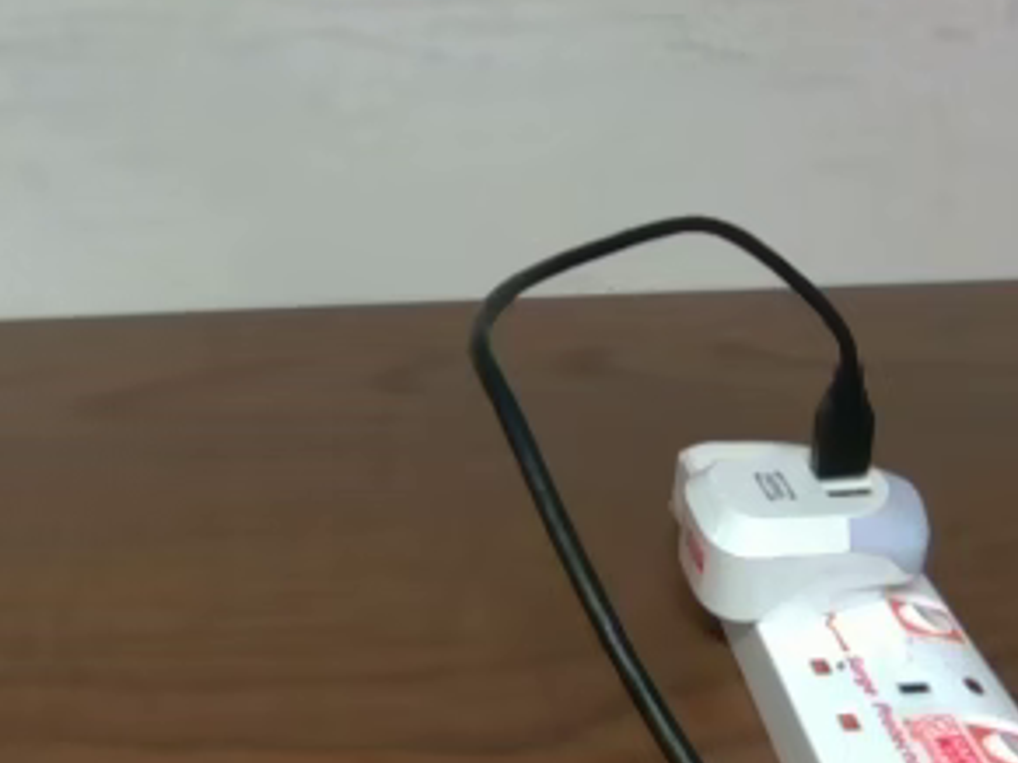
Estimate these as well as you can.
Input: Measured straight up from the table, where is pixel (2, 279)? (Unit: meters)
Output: 0.02 m
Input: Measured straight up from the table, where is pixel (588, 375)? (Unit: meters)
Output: 0.00 m
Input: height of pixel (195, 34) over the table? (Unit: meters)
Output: 0.14 m
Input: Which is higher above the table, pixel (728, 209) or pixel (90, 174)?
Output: pixel (90, 174)
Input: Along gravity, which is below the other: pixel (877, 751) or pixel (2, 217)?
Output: pixel (877, 751)
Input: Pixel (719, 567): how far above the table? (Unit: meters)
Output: 0.03 m
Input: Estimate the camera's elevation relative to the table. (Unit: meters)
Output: 0.24 m
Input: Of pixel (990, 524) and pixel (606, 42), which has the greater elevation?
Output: pixel (606, 42)
